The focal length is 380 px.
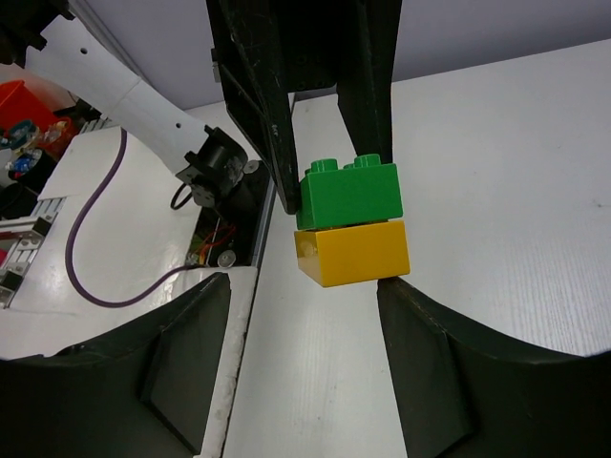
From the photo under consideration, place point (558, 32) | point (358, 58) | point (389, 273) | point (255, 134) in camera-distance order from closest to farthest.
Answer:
point (389, 273) → point (358, 58) → point (255, 134) → point (558, 32)

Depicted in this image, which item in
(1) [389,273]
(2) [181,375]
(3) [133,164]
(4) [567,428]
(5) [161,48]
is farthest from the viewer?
(3) [133,164]

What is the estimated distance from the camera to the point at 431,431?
8.5cm

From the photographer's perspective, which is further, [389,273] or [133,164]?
[133,164]

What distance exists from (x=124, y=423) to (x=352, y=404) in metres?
0.371

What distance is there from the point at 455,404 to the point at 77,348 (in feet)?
0.249

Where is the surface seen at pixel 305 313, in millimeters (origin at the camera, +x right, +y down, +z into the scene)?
(5, 107, 469)

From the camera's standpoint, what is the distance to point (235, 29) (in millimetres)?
133

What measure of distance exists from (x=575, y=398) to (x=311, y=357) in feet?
1.357

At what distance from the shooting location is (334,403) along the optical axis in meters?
0.401

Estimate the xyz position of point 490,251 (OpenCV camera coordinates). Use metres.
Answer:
(0.217, 0.028, 0.432)

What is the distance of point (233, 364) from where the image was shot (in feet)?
1.520

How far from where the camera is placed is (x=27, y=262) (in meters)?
0.719

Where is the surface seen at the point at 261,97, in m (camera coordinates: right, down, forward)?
(-0.015, -0.048, 0.140)

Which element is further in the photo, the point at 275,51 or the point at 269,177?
the point at 269,177

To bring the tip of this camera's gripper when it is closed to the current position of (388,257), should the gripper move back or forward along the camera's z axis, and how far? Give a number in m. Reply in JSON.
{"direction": "back", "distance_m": 0.021}

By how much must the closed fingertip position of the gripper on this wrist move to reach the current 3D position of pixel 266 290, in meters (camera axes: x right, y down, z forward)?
(-0.047, 0.064, 0.356)

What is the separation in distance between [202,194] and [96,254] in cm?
29.9

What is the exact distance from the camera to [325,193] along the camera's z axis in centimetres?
12.6

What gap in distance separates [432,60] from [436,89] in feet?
0.242

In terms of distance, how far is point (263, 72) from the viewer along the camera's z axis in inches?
5.41

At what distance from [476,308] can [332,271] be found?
33.8 centimetres

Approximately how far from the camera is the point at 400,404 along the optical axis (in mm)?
115

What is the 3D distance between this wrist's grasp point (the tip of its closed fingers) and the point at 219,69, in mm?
105

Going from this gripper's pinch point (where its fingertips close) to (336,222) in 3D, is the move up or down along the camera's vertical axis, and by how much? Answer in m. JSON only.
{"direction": "up", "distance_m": 0.022}

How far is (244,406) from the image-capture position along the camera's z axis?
0.431 meters

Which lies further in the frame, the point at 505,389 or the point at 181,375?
the point at 181,375
